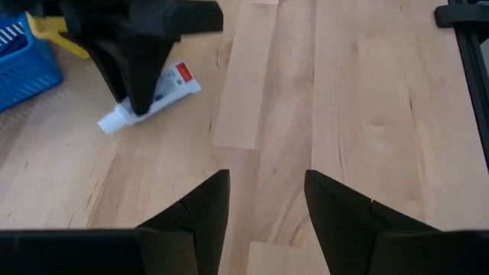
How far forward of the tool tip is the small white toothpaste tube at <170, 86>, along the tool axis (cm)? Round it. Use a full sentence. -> The gripper's remaining advance to be level with the small white toothpaste tube at <170, 86> is 15 centimetres.
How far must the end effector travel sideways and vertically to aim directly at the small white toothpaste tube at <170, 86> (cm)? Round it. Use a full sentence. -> In its own frame, the gripper should go toward the small white toothpaste tube at <170, 86> by 8 centimetres left and 2 centimetres up.
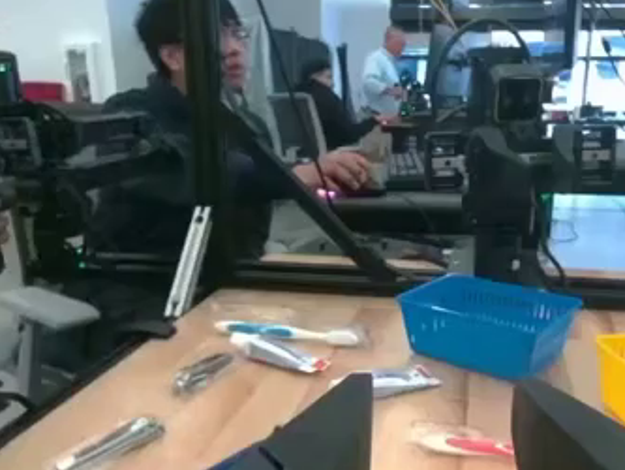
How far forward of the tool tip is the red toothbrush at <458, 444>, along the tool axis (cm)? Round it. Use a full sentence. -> The gripper's remaining advance to be level with the red toothbrush at <458, 444> is 28 centimetres.
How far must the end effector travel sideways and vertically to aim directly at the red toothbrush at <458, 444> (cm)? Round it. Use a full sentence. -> In its own frame, the gripper should go toward the red toothbrush at <458, 444> by 3 centimetres right and 20 centimetres down.
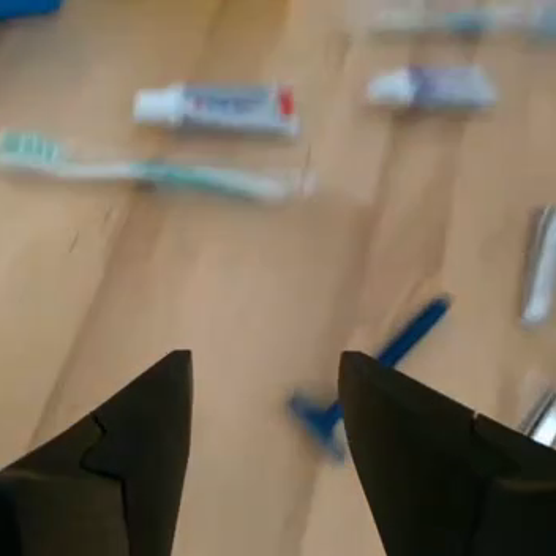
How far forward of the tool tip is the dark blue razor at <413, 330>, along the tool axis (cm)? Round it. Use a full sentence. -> The gripper's remaining advance to be level with the dark blue razor at <413, 330> is 16 centimetres.
